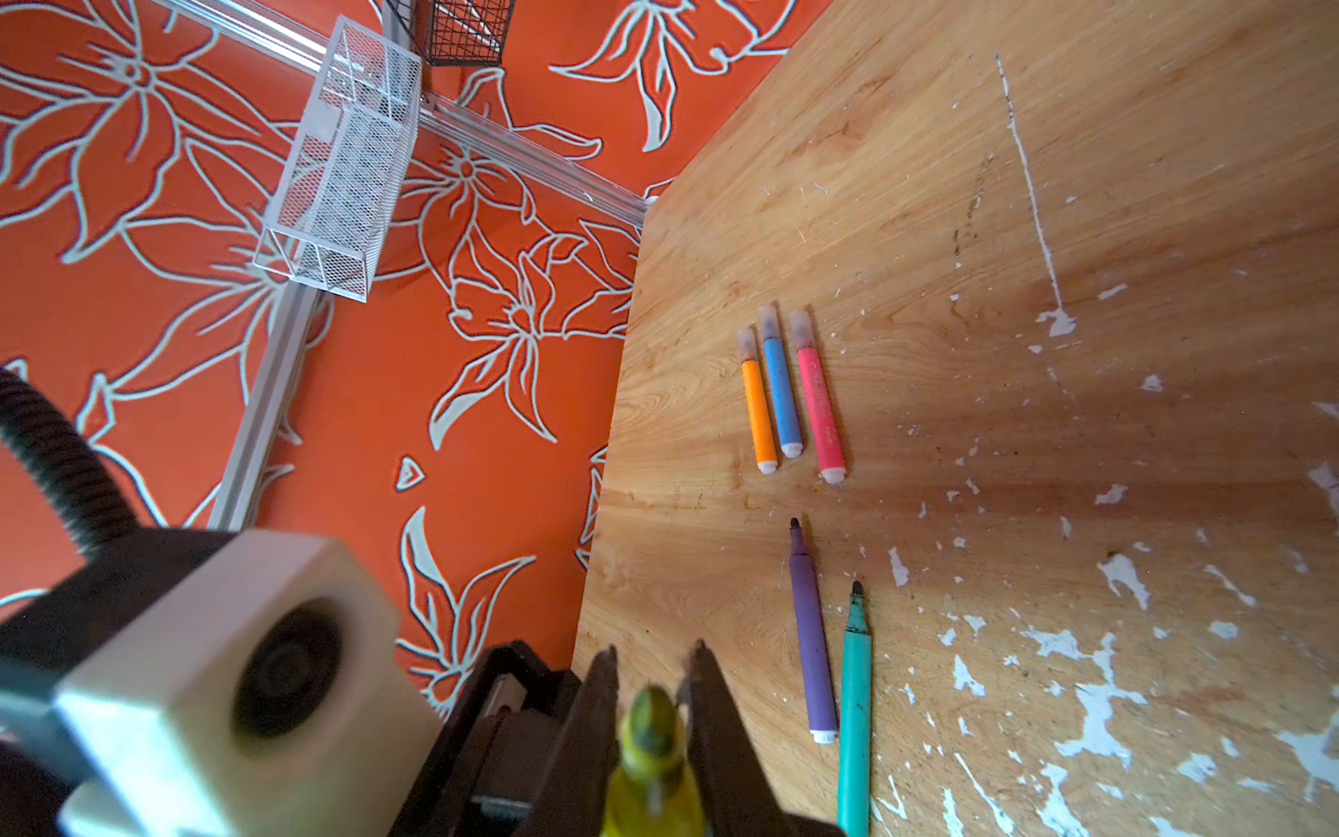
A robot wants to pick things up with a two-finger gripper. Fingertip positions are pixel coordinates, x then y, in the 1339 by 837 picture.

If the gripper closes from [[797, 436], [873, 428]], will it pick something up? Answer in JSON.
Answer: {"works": false, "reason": "blocked"}

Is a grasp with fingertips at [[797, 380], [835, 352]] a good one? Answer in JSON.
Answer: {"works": true}

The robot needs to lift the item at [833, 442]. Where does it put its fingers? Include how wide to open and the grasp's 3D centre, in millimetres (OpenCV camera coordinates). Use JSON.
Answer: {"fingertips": [[803, 402], [842, 379]], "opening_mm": 38, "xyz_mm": [122, -10, 343]}

